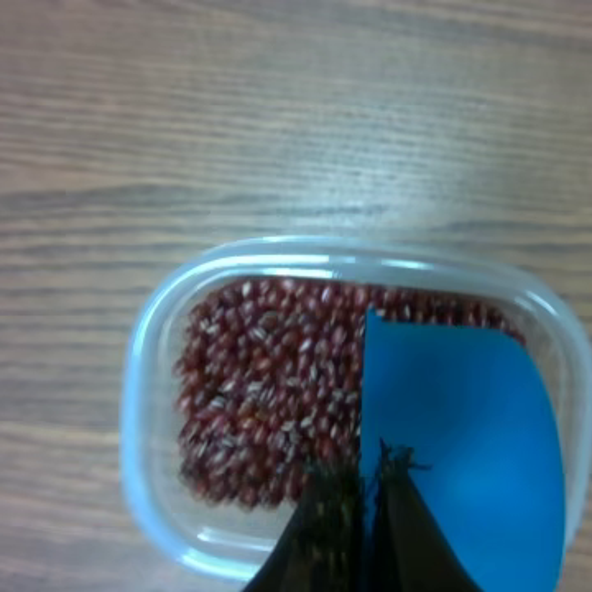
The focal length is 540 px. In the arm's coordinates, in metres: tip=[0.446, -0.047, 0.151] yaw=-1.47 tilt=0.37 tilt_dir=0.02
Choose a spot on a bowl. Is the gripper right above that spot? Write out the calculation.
Bowl: at (214, 536)
Going straight down, the gripper lands at: (368, 349)
Gap right in the image ≈ -0.055 m
Gap up in the image ≈ -0.058 m
Image right, in the arm's axes = (cos(yaw), sin(yaw)) = (cos(-1.47), sin(-1.47)) = (0.101, -0.995)
Image up, in the arm's axes = (-sin(yaw), cos(yaw)) = (0.995, 0.101)
Move = gap right × image right + gap up × image up = -0.055 × (0.101, -0.995) + (-0.058) × (0.995, 0.101) = (-0.063, 0.049) m
Target = tip + move = (0.446, -0.047) + (-0.063, 0.049) = (0.383, 0.002) m
Length of the move = √((-0.063)² + 0.049²) = 0.080 m
Lined up (within 0.02 m)? 0.080 ≥ 0.02, so no
